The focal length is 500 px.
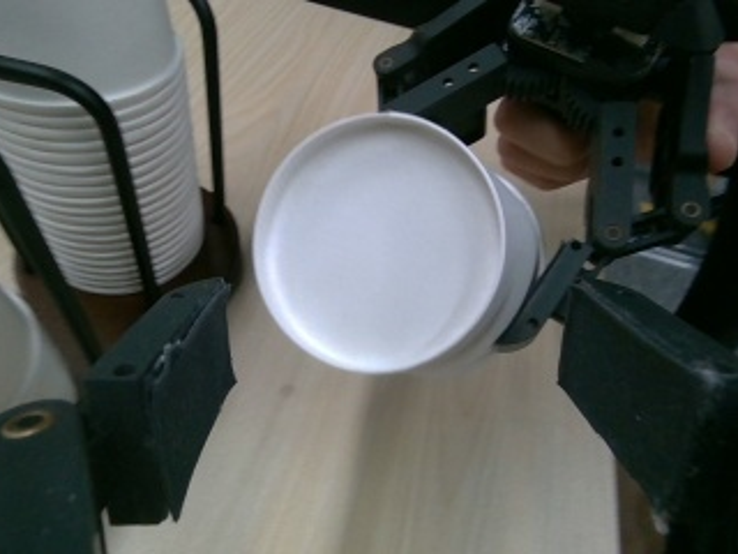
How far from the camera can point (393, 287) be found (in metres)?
0.104

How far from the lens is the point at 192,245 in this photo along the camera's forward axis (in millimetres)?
241

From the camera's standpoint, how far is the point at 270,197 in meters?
0.110

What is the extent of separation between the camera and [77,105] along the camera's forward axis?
15.4cm

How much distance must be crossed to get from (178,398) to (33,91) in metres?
0.132

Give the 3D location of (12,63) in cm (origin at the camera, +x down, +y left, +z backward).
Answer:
(-5.8, 9.7, -13.1)

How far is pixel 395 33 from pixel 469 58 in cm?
33.5

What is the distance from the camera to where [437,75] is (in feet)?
0.571

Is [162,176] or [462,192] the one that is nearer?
[462,192]

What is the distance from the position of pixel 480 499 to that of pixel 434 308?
0.464 feet

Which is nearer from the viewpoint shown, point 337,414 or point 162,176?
point 162,176

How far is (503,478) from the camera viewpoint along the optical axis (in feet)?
0.707

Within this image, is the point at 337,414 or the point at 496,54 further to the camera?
the point at 337,414

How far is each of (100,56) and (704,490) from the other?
0.181 m

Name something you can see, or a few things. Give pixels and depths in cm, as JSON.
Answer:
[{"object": "cup", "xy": [383, 243], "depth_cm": 10.5}]

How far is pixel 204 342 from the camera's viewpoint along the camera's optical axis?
83 millimetres

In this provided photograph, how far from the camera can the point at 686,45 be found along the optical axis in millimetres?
157

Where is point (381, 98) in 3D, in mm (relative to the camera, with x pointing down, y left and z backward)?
(-66, -4, -185)
